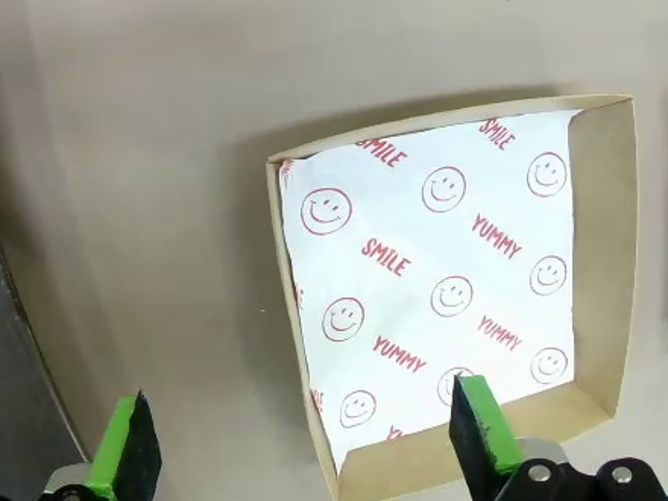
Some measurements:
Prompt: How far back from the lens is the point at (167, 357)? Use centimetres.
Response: approximately 20.6 cm

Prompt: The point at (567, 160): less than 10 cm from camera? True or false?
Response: false

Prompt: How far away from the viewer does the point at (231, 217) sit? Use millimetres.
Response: approximately 194 mm

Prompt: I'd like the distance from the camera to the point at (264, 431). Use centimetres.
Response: approximately 22.5 cm

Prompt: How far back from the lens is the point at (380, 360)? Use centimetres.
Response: approximately 22.4 cm

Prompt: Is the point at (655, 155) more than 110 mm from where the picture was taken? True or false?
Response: true

